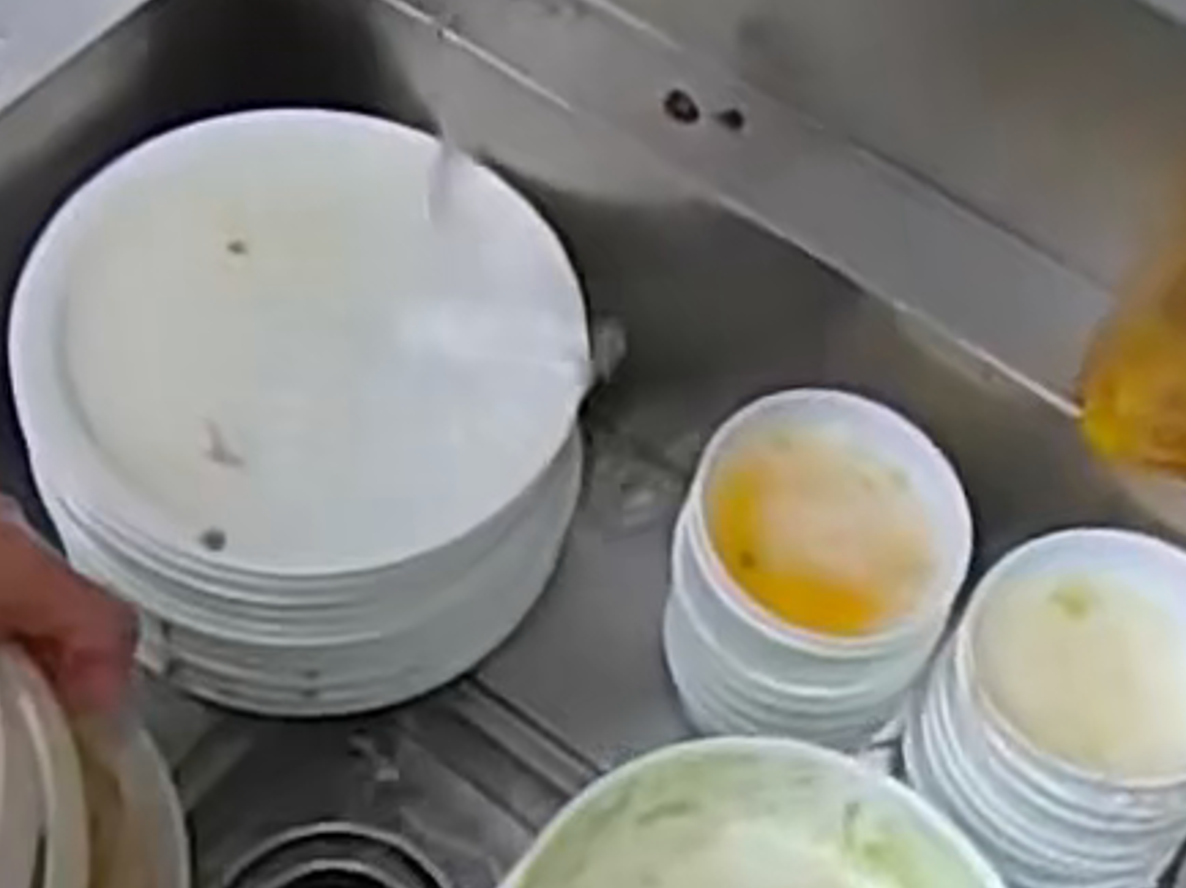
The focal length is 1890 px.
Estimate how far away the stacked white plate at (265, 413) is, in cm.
83.7
